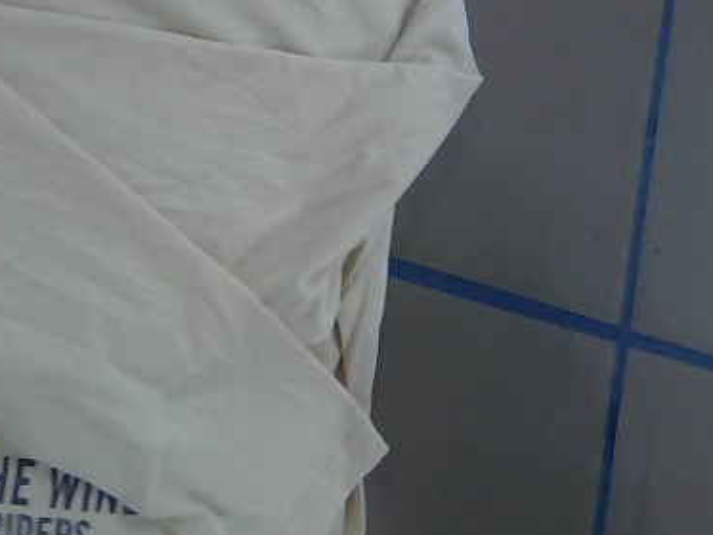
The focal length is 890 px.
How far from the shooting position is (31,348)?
12.27 inches

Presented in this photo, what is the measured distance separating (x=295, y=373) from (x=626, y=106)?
28.2 cm

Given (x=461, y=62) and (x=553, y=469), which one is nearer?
(x=461, y=62)

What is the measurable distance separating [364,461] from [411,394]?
47 mm

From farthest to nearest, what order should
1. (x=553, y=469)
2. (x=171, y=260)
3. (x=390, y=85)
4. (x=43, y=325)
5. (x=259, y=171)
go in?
(x=553, y=469) → (x=390, y=85) → (x=259, y=171) → (x=171, y=260) → (x=43, y=325)

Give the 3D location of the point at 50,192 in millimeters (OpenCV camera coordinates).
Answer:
(-113, -28, 322)

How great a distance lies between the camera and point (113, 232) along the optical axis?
0.336 metres

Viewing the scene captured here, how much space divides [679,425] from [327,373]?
11.25 inches

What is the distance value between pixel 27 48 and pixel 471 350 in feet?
0.861

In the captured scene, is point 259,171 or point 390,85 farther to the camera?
point 390,85

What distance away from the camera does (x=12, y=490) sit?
12.49 inches

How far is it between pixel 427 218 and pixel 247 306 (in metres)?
0.120

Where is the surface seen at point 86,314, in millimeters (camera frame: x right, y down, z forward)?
(-101, 18, 326)

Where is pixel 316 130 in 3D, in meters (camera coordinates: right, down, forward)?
(-0.018, -0.061, 0.396)

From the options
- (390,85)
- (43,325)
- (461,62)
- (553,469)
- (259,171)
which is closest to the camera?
(43,325)

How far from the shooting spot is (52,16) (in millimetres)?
326

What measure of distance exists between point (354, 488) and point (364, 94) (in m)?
0.180

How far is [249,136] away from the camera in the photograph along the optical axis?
38.0 centimetres

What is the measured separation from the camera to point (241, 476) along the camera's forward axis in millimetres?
379

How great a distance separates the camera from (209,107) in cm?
36.8

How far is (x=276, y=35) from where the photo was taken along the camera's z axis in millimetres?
390

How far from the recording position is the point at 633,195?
0.550 metres
